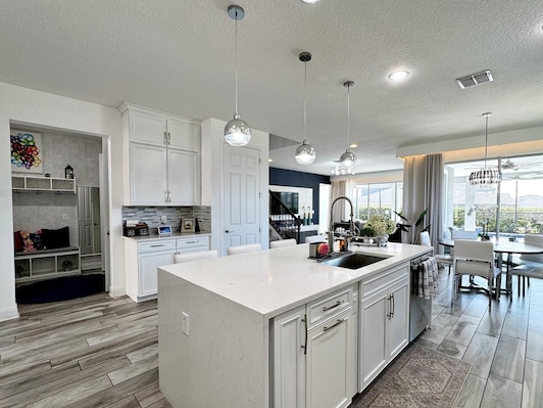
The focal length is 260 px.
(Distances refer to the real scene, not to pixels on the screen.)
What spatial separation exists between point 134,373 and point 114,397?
0.26 meters

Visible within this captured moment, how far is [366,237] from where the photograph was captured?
2.80 metres

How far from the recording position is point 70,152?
5.41 metres

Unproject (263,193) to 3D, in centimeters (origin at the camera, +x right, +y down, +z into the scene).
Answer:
(-12, -18, 495)

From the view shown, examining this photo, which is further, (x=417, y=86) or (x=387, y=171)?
(x=387, y=171)

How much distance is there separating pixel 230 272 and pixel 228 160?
9.80 ft

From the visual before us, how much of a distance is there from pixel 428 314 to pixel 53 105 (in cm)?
514

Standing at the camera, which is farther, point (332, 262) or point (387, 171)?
point (387, 171)

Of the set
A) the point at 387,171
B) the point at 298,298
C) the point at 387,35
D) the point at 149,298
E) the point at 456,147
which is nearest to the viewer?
the point at 298,298

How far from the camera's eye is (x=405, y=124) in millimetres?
4515

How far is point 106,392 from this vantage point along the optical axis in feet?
6.25

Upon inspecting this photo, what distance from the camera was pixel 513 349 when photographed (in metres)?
2.30

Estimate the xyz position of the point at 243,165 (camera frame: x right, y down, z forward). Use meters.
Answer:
(-0.47, -0.67, 4.66)

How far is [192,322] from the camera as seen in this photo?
1.51 meters

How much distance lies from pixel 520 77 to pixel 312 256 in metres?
2.98

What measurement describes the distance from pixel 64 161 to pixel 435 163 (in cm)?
772

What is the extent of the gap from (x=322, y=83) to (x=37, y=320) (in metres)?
4.30

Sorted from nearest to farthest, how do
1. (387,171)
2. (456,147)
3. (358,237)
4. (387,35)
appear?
1. (387,35)
2. (358,237)
3. (456,147)
4. (387,171)

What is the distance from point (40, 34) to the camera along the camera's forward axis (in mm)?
2301

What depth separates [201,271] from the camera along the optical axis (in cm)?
178

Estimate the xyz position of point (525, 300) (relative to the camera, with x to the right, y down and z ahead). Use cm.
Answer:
(370, 140, 354)

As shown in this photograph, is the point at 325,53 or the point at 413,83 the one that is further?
the point at 413,83

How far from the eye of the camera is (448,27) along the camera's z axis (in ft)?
6.61
